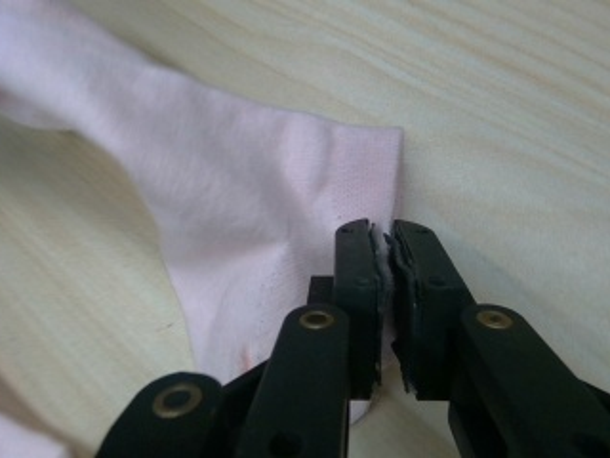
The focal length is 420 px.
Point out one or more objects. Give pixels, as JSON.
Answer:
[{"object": "fabric", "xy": [382, 250]}]

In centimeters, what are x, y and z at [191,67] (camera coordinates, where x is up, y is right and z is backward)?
(5.9, -4.1, -15.6)

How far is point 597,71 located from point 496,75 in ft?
0.10

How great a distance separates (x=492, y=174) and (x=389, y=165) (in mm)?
33

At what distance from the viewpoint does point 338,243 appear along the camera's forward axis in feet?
0.30

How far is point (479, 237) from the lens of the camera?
0.379ft

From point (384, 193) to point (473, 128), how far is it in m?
0.04

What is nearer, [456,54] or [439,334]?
[439,334]

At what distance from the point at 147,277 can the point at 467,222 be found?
10.0 centimetres

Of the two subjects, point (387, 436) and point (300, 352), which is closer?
point (300, 352)

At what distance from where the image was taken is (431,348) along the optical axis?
0.07 m

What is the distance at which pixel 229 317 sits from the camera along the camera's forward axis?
10.3 centimetres

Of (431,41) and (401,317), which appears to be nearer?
(401,317)

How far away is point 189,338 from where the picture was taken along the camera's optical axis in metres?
0.11

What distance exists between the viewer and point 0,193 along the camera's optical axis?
0.523 ft

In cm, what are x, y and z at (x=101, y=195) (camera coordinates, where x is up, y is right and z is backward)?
(1.2, -6.9, -14.9)

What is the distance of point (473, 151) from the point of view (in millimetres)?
123

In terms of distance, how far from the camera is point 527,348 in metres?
0.06
